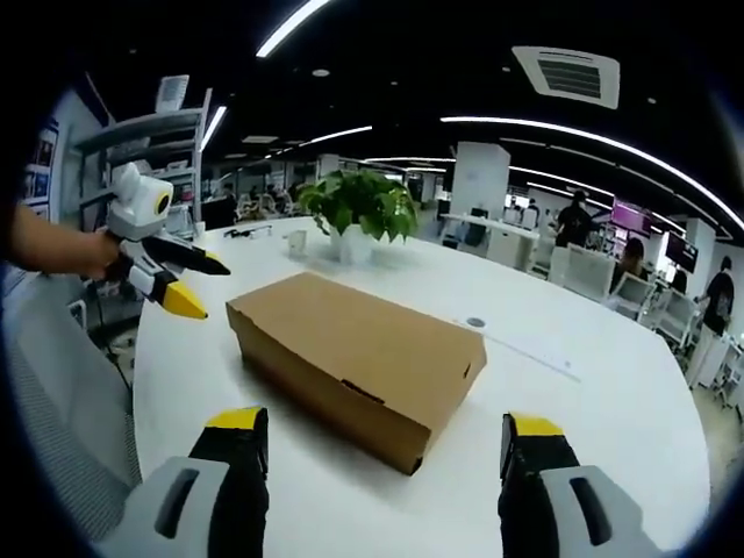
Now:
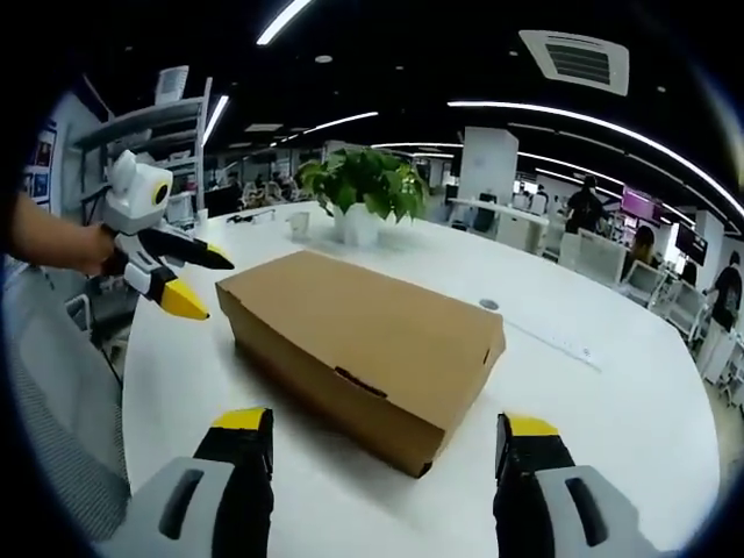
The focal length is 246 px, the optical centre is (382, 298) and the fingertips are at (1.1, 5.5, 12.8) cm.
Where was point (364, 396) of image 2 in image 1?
[363, 402]
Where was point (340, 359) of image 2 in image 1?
[343, 371]
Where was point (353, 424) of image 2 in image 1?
[352, 426]
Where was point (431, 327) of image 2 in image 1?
[420, 345]
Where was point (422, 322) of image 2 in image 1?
[412, 341]
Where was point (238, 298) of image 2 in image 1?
[249, 317]
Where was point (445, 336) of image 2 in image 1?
[432, 353]
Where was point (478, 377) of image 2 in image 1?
[461, 387]
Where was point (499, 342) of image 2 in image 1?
[480, 358]
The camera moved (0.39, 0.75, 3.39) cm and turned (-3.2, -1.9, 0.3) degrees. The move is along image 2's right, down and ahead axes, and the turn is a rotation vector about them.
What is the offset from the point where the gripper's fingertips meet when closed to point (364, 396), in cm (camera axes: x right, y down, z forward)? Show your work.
Match in image 1: (363, 402)
Lens distortion: too large to triangulate
Depth ≈ 14.5 cm
Right of the camera ≈ -1.2 cm
Down from the camera ≈ 6.1 cm
Offset = (right, down, depth) - fingertips = (-1.2, 6.1, 14.5) - (1.1, 5.5, 12.8) = (-2.3, 0.6, 1.7) cm
Would closing now pinch that exact spot? no
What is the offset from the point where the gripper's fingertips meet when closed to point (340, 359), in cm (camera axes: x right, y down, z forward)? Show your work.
Match in image 1: (343, 371)
Lens distortion: small
Corrected for the turn = (343, 371) rotated by (3.2, 1.9, -0.3) degrees = (352, 356)
Parallax in x = 352 - 340 = 12 px
Pixels from centre = 352 - 382 = -30 px
Depth = (focal length · move right - pixels from centre · move ahead) / parallax = (246 · 0.39 - (-30) · 3.39) / 12 = (95.94 - (-101.7)) / 12 = 197.64 / 12 = 16.5 cm
Right of the camera ≈ -3.0 cm
Down from the camera ≈ 4.2 cm
Offset = (right, down, depth) - fingertips = (-3.0, 4.2, 16.5) - (1.1, 5.5, 12.8) = (-4.1, -1.3, 3.7) cm
Would closing now pinch that exact spot? no
